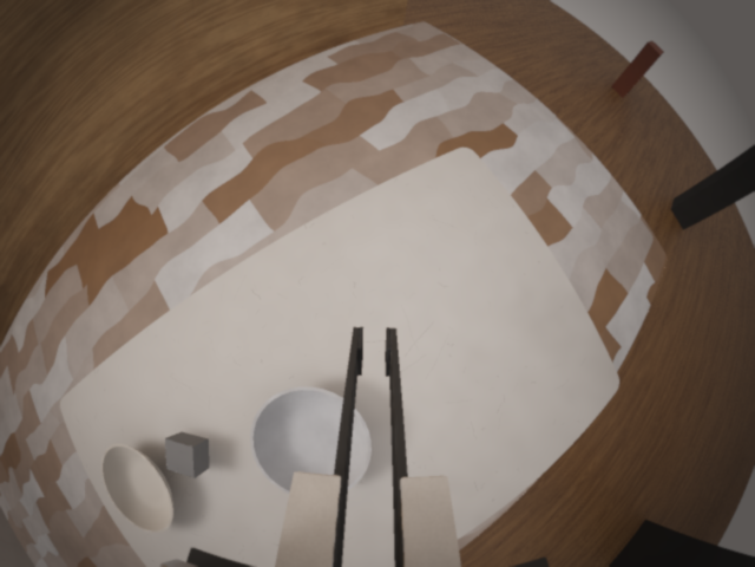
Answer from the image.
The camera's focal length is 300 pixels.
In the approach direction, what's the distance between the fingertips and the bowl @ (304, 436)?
44 millimetres
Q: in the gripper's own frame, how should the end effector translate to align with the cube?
Left by 180 millimetres / down by 145 millimetres
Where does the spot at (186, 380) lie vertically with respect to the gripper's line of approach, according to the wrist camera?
Down by 112 millimetres
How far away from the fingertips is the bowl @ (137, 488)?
366 millimetres
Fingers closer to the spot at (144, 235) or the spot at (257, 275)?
The spot at (257, 275)
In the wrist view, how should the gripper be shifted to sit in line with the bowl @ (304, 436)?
Left by 68 millimetres / down by 150 millimetres
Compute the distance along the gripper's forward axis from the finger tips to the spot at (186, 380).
65 millimetres
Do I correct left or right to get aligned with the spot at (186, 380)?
Left
